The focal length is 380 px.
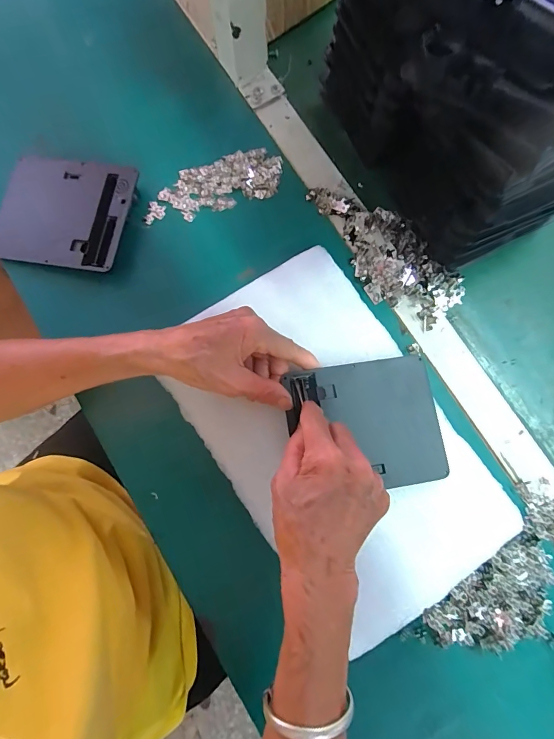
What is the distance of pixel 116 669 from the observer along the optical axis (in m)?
0.297

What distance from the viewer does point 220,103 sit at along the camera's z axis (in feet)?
1.333

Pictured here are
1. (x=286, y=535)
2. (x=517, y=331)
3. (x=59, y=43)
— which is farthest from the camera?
(x=59, y=43)

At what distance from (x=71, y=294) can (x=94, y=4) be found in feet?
1.115

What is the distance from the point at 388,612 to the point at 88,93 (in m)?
0.611

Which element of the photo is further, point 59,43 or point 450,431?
point 59,43

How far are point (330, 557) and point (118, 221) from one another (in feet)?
1.114

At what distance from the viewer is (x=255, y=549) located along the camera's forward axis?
0.374m

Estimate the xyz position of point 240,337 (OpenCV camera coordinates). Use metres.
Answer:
(-0.028, -0.025, 0.293)

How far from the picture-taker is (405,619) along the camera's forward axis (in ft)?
1.039

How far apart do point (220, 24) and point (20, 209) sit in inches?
10.28

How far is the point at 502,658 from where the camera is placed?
1.018 feet

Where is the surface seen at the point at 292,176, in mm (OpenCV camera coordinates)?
(16, -199, 392)

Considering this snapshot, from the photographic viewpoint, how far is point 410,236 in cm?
38.5

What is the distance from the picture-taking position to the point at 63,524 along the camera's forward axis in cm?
33.1

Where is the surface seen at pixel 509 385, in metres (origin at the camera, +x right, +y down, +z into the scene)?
(0.223, 0.015, 0.364)

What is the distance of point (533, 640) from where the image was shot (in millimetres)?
314

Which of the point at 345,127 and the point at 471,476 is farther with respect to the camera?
the point at 345,127

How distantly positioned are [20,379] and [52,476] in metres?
0.181

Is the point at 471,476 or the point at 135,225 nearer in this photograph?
the point at 471,476

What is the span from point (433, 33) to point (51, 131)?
41.3 cm

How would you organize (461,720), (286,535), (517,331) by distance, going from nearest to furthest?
(286,535) < (461,720) < (517,331)

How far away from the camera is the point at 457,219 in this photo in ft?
1.078
